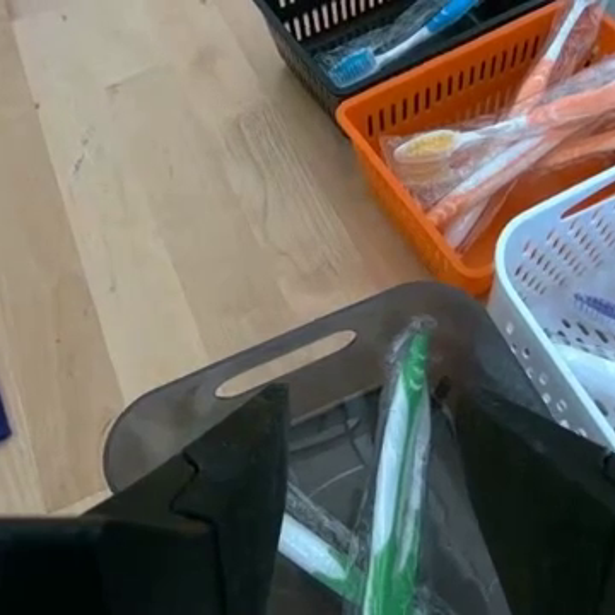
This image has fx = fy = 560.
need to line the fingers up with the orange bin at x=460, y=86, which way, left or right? right
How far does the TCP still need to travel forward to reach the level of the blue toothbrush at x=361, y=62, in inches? 10.1
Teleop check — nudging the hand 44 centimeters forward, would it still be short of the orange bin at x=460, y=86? no
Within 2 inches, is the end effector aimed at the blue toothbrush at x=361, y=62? no
